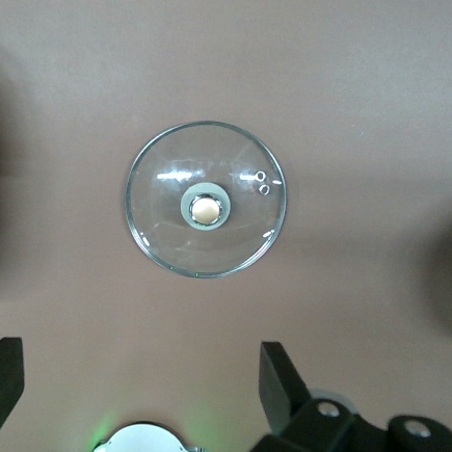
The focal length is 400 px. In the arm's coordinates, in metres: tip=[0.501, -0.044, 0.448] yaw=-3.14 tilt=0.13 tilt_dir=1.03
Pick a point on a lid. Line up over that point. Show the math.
Lid: pixel (207, 190)
Where the gripper would land: (180, 193)
Error right in the picture: about 0.039 m
Error up in the picture: about 0.009 m
Picture right, in the arm's axes = (cos(yaw), sin(yaw)) = (cos(-3.14), sin(-3.14)) = (-1.000, -0.002)
Picture up, in the arm's axes = (-sin(yaw), cos(yaw)) = (0.002, -1.000)
Move = error right * picture right + error up * picture up = 0.039 * (-1.000, -0.002) + 0.009 * (0.002, -1.000) = (-0.039, -0.009) m
Goal = tip + move = (0.501, -0.044) + (-0.039, -0.009) = (0.462, -0.053) m
Distance to move = sqrt((-0.039)^2 + (-0.009)^2) = 0.040 m
Already lined up (within 0.02 m)? 0.040 >= 0.02, so no
